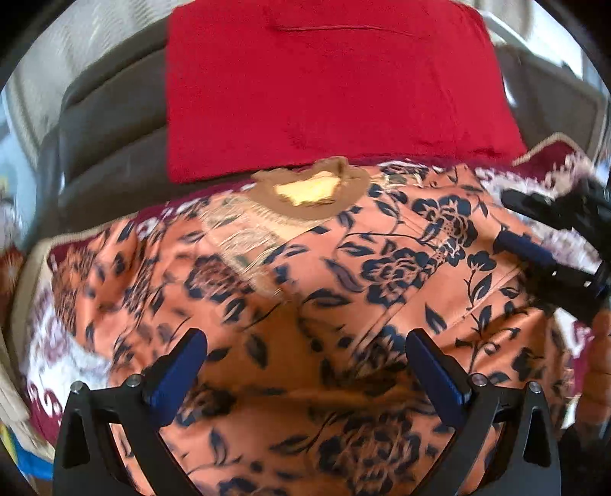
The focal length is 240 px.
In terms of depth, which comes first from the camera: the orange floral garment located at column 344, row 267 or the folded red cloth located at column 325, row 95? orange floral garment
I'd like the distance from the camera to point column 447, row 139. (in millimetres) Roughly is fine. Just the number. 380
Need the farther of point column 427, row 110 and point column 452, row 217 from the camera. point column 427, row 110
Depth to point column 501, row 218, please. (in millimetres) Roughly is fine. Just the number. 196
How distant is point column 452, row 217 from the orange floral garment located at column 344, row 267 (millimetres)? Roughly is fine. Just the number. 141
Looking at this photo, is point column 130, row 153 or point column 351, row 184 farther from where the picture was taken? point column 130, row 153
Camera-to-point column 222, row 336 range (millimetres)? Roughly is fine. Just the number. 181
